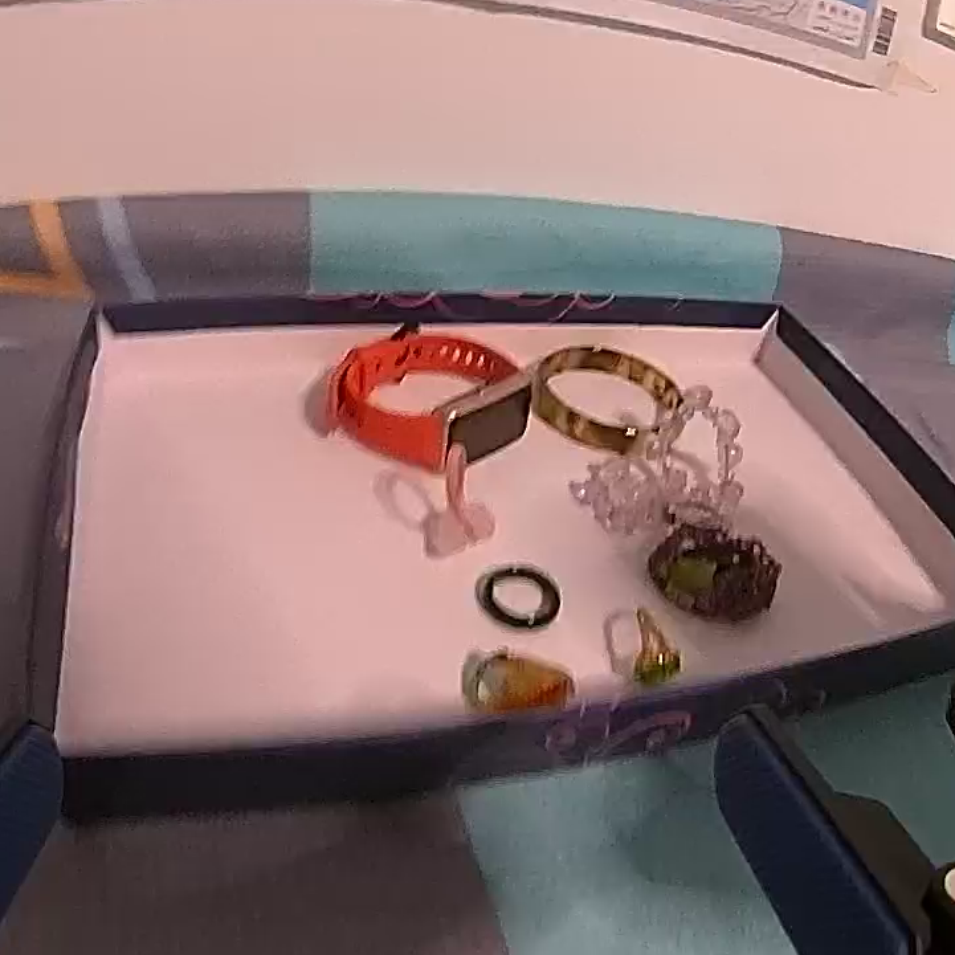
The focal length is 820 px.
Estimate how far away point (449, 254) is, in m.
0.361
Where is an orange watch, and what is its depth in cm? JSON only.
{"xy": [485, 419], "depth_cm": 26.4}
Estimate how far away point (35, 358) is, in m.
0.301
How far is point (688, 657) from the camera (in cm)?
21.8
